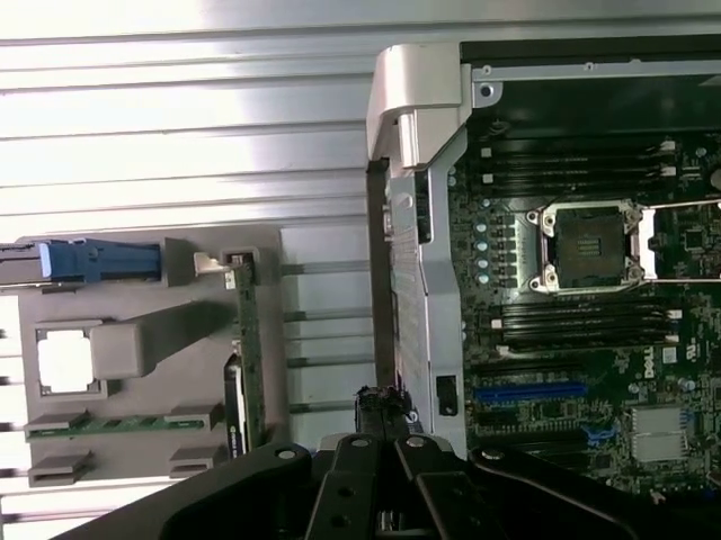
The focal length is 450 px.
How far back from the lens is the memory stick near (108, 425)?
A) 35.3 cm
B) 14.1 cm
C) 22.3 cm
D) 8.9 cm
A) 35.3 cm
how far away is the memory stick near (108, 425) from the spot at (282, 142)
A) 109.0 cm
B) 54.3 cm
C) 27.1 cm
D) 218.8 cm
C) 27.1 cm
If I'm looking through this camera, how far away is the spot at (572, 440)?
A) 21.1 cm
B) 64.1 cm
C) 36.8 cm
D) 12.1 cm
C) 36.8 cm
